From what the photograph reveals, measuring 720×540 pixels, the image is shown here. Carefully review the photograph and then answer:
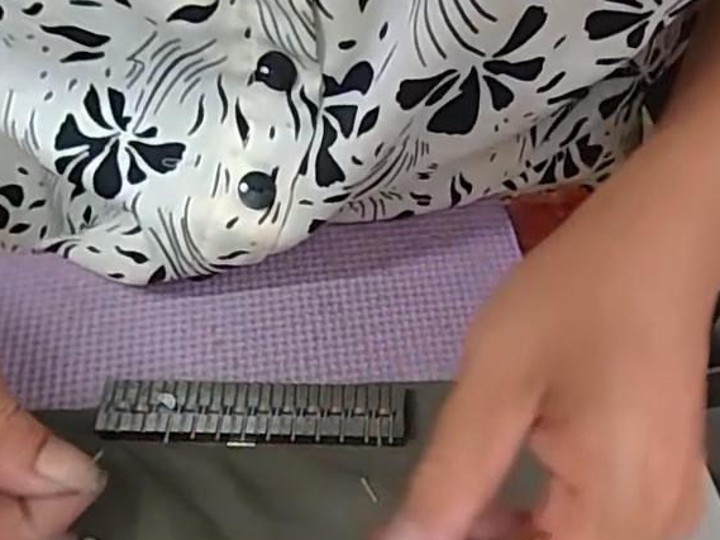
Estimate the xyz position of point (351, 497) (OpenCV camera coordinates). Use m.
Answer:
(-0.003, 0.072, 0.229)

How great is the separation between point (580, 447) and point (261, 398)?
0.122m

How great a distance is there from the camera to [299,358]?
26.1 centimetres

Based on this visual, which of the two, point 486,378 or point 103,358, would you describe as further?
point 103,358

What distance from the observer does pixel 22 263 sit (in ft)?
0.919

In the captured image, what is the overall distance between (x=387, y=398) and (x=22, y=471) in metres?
0.109

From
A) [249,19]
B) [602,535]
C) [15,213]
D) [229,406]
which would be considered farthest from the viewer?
[15,213]

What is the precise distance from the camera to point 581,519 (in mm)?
141

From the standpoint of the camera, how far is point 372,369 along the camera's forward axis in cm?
25.8

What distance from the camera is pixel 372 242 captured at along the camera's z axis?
0.286 meters

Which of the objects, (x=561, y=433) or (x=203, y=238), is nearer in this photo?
(x=561, y=433)

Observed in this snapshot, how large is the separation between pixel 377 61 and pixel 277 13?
3.1cm

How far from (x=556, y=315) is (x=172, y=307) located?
0.158 m

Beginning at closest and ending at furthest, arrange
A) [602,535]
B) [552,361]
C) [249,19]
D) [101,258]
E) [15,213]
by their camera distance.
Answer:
[602,535] < [552,361] < [249,19] < [101,258] < [15,213]

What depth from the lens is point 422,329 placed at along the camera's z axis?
10.50 inches

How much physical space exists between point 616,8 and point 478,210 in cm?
11.7

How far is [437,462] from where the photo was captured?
17.2 centimetres

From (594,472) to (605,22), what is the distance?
0.399ft

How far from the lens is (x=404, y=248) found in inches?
11.23

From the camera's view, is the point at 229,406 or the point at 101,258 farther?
the point at 101,258

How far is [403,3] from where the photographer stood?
0.191 metres

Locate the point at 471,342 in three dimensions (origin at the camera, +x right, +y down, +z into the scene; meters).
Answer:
(0.028, 0.018, 0.177)

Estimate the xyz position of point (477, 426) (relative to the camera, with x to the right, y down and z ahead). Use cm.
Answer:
(2.8, 3.7, 16.8)
